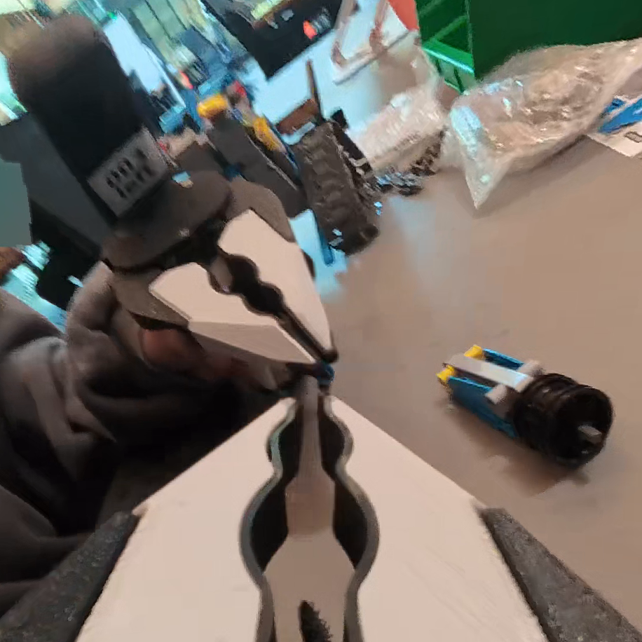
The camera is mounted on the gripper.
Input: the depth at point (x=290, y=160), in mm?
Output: ~522 mm
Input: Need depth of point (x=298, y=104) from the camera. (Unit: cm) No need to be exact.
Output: ~126 cm
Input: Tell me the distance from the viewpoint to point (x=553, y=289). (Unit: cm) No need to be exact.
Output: ~31 cm
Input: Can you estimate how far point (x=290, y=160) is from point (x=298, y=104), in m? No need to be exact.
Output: ~0.79 m
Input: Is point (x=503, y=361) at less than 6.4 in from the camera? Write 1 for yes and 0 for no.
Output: 0
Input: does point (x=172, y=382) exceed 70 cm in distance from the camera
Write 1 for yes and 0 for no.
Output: 0
